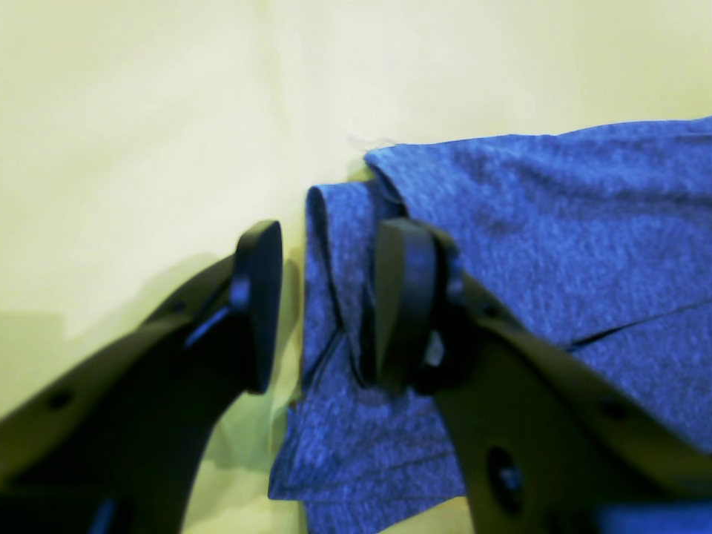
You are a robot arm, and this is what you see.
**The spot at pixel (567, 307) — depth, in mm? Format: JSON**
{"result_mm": 222}

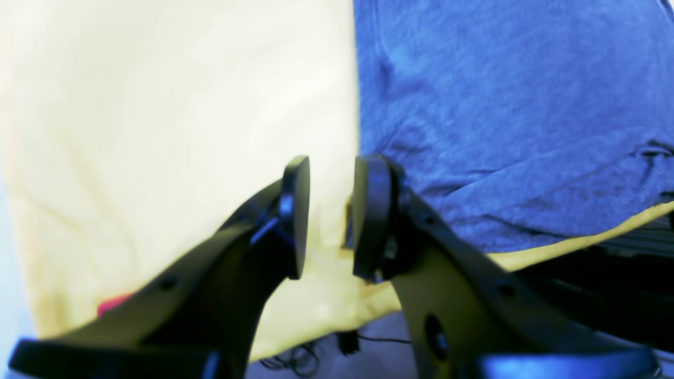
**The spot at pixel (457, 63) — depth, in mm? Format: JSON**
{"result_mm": 248}

